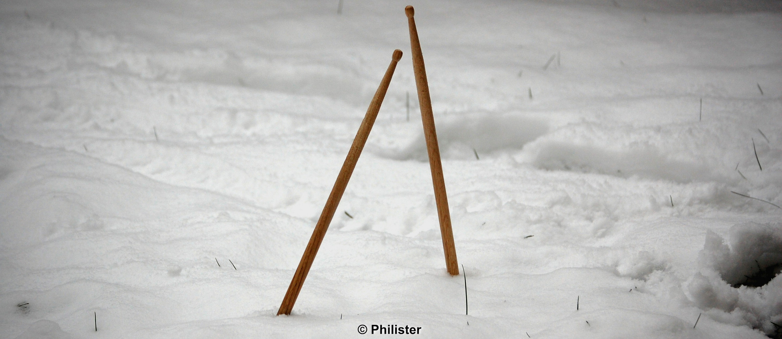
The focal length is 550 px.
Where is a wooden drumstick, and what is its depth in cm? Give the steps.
Position in the image: (432, 144)
Edges: (409, 6), (454, 273)
Apparent span = sqrt((454 - 409)**2 + (273 - 6)**2) = 271 px
Real span ~ 36.2 cm
Distance from the camera = focal length * real span / apparent span = 550 * 36.2 / 271 = 73.5 cm
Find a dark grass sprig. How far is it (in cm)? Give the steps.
Position in the image: (465, 291)
Edges: (463, 264), (467, 324)
Apparent span = sqrt((467 - 463)**2 + (324 - 264)**2) = 60 px
Real span ~ 8.7 cm
Distance from the camera = focal length * real span / apparent span = 550 * 8.7 / 60 = 79.8 cm
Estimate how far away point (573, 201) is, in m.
1.045
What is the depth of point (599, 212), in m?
1.010
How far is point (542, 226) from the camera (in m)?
0.978
